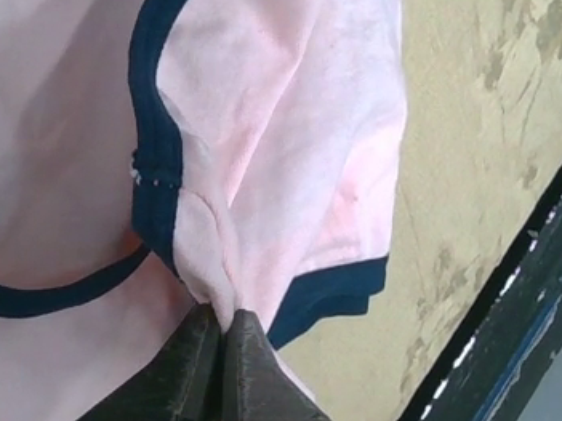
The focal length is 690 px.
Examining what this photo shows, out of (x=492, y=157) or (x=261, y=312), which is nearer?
(x=261, y=312)

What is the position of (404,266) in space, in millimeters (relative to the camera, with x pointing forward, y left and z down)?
(297, -52, 24)

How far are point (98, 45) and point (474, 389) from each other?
30.4cm

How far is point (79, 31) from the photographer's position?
15.7cm

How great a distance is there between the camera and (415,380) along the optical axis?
0.342m

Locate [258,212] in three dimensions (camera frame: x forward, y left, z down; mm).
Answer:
(184, 6, 0)

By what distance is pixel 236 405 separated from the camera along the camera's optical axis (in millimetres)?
90

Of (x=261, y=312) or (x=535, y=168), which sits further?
(x=535, y=168)

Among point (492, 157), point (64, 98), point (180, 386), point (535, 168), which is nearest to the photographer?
point (180, 386)

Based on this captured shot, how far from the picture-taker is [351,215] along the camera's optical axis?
0.220 m

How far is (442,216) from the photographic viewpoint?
1.001ft

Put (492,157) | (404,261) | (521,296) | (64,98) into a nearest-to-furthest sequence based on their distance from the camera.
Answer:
(64,98) < (404,261) < (492,157) < (521,296)

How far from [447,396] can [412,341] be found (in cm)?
5.9

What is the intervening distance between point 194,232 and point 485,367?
0.972 ft

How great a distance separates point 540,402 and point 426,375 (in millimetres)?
150

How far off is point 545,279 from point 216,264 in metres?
0.316

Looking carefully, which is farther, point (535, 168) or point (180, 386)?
point (535, 168)

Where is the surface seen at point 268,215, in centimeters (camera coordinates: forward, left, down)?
(18.6, 0.4, 0.1)

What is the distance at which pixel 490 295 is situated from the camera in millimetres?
369

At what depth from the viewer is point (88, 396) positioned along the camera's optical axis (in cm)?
18.8

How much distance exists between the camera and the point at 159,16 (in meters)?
0.157

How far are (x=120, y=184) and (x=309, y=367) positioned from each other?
0.130 m

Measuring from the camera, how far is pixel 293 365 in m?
0.265
